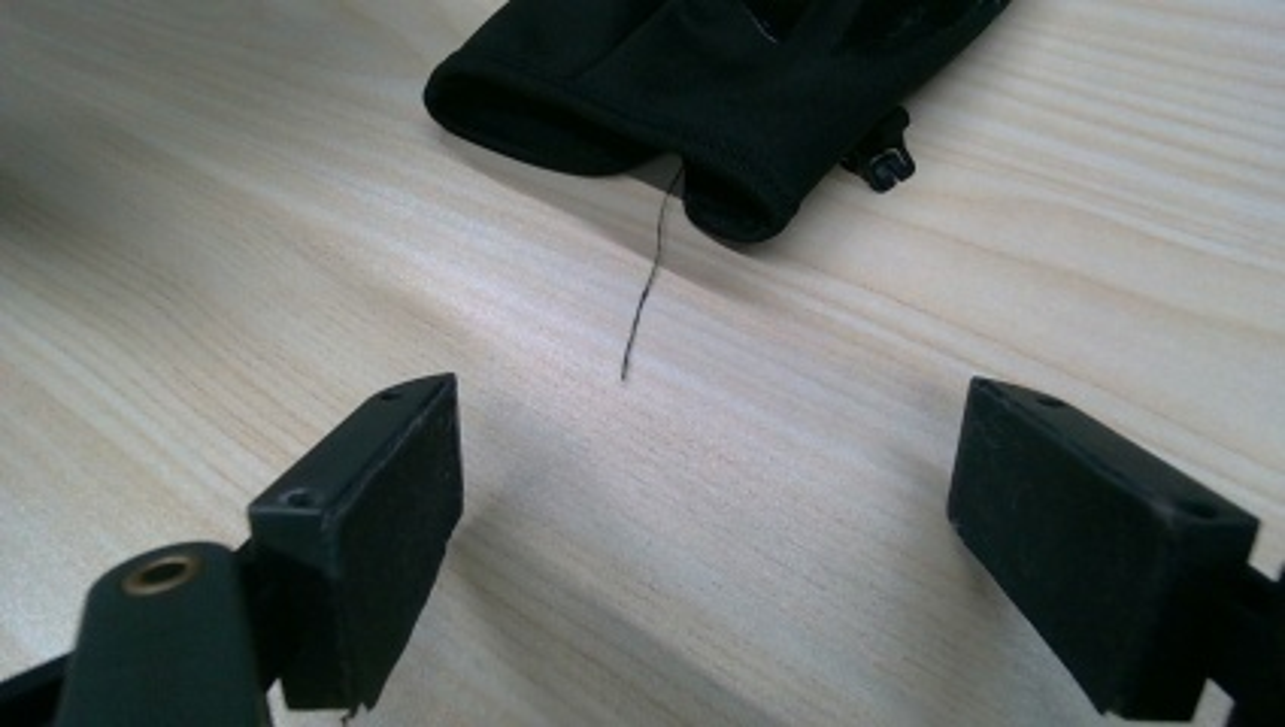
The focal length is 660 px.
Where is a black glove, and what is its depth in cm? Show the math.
Location: (756, 86)
Endpoints: (440, 121), (904, 121)
Size in the image = 904 - 440 = 464 px
Physical size ~ 10.2 cm
Depth = focal length * physical size / size in the image = 660 * 10.2 / 464 = 14.5 cm
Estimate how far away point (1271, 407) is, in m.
0.112
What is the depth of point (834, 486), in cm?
10.8
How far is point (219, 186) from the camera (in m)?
0.146
